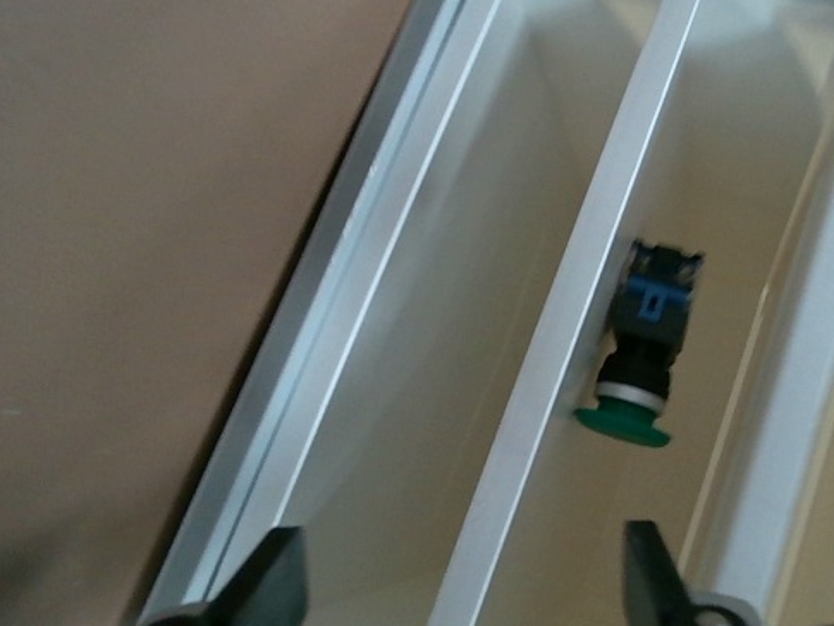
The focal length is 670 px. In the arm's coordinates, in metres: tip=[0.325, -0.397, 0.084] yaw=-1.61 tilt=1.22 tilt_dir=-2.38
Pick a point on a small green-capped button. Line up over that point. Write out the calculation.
Small green-capped button: pixel (645, 351)
Where the gripper would land: (194, 414)
Offset right in the image ≈ 0.099 m
Offset up in the image ≈ -0.024 m (measured parallel to the ground, though from here the point appears above the landing spot)
Image right, in the arm's axes = (cos(yaw), sin(yaw)) = (cos(-1.61), sin(-1.61)) = (-0.039, -0.999)
Image up, in the arm's axes = (-sin(yaw), cos(yaw)) = (0.999, -0.039)
Move = offset right × image right + offset up × image up = 0.099 × (-0.039, -0.999) + (-0.024) × (0.999, -0.039) = (-0.028, -0.098) m
Target = tip + move = (0.325, -0.397) + (-0.028, -0.098) = (0.297, -0.495) m
Distance to move = √((-0.028)² + (-0.098)²) = 0.102 m
Lined up before moving (within 0.02 m)? 0.102 ≥ 0.02, so no
